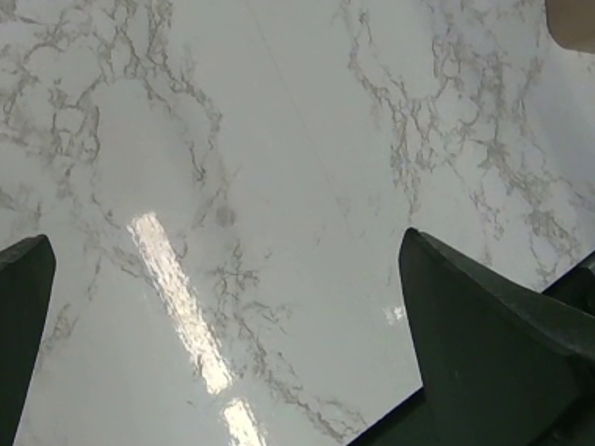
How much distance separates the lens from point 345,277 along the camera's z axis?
419 millimetres

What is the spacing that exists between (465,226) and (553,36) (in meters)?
0.20

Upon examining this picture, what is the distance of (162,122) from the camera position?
361mm

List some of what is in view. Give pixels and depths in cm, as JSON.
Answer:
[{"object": "bare marble table", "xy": [190, 28], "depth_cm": 37.3}]

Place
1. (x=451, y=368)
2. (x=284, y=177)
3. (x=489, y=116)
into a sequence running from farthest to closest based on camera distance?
(x=489, y=116)
(x=284, y=177)
(x=451, y=368)

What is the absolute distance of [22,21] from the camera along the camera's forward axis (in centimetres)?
32.3

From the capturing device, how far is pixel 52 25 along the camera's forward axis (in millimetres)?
331

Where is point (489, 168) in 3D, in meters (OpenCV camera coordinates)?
(0.147, -0.043, 0.490)

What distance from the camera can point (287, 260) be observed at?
0.40 meters

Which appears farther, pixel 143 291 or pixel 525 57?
pixel 525 57

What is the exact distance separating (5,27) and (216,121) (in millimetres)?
135

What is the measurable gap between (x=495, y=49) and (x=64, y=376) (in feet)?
1.32

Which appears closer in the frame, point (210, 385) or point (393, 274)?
point (210, 385)

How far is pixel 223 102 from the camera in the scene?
0.38 meters

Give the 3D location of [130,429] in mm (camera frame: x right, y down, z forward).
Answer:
(-93, 115, 343)

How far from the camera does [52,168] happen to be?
0.33 meters

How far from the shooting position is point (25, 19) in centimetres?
32.4

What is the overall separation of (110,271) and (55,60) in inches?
4.92
